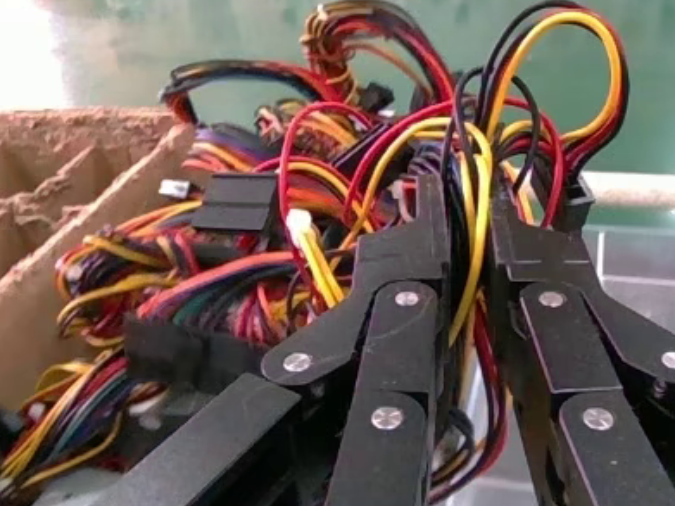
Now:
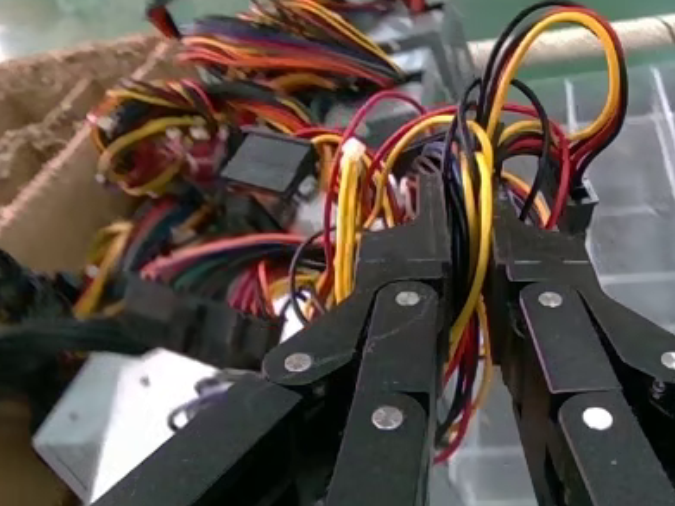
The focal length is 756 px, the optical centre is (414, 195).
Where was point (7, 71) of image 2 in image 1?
[10, 121]
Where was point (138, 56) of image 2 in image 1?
[148, 133]
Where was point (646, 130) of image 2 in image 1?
out of view
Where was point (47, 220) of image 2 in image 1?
[1, 335]
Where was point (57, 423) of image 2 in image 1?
out of view
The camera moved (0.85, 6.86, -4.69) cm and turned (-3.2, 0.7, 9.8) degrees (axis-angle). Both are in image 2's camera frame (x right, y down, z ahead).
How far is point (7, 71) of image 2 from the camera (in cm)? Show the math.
Same point in image 1: (10, 121)
Lens distortion: small
Corrected for the turn = (10, 121) rotated by (3.2, -0.7, -9.8) degrees = (-14, 149)
Shift in y = 149 - 71 = 78 px
Pixels from centre = 149 - 195 = -46 px
Depth = (focal length × move down - pixels from centre × move ahead) / shift = (756 × 6.86 - (-46) × (-4.69)) / 78 = (5186.16 - 215.74) / 78 = 4970.42 / 78 = 63.7 cm
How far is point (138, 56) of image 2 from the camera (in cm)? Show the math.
Same point in image 1: (148, 133)
Lens distortion: small
Corrected for the turn = (148, 133) rotated by (3.2, -0.7, -9.8) degrees = (126, 138)
Shift in y = 138 - 56 = 82 px
Pixels from centre = 138 - 195 = -57 px
Depth = (focal length × move down - pixels from centre × move ahead) / shift = (756 × 6.86 - (-57) × (-4.69)) / 82 = (5186.16 - 267.33) / 82 = 4918.83 / 82 = 60.0 cm
